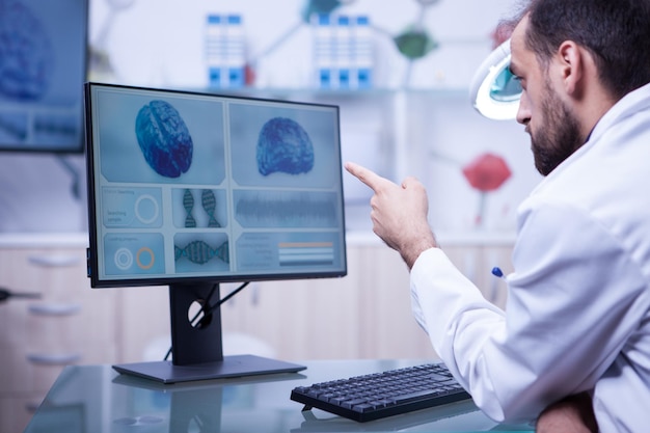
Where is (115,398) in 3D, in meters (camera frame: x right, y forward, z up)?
(-0.30, 1.15, -0.26)

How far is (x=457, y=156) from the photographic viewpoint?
3.66 metres

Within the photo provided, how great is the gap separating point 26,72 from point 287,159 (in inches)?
80.9

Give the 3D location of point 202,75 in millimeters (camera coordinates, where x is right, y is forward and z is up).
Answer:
(-542, 3520, 627)

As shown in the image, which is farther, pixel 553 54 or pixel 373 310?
pixel 373 310

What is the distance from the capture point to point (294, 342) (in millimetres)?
3062

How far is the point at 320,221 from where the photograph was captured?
1490mm

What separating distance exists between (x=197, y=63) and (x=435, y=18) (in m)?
1.10

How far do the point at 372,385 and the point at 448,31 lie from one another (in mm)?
2761

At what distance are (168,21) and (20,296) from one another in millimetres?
1376

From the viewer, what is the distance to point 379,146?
140 inches

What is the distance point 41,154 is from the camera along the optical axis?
319 centimetres

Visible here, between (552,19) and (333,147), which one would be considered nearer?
(552,19)

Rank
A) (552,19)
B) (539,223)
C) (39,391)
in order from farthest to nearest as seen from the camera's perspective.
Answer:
1. (39,391)
2. (552,19)
3. (539,223)

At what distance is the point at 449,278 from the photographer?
106 centimetres

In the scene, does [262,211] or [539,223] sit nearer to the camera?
[539,223]

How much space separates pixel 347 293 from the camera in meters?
3.10

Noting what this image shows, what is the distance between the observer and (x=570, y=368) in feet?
2.89

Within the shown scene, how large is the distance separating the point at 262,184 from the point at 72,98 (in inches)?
79.4

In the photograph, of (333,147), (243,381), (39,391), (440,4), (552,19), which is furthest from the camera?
(440,4)

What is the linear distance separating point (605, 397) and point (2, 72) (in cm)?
285

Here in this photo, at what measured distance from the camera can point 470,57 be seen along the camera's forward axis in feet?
11.9

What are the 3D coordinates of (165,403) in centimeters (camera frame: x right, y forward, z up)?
(-22, 111, -26)
